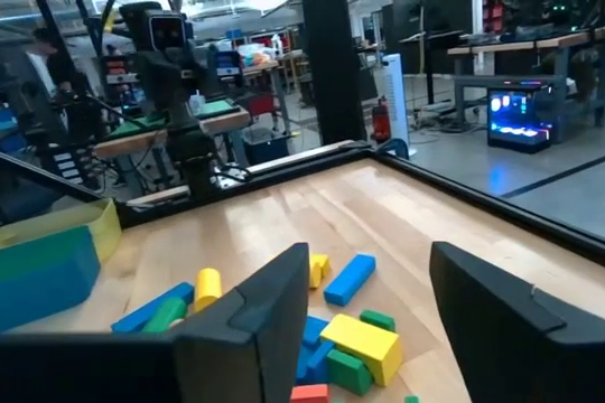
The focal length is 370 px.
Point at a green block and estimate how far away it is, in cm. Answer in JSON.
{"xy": [350, 375], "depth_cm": 27.7}
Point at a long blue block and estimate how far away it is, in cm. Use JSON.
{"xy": [352, 278], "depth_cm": 39.6}
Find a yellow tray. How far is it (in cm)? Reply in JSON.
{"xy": [99, 223], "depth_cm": 58.1}
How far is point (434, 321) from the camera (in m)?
0.33
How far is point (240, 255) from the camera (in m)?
0.52
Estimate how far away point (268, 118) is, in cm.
381.0
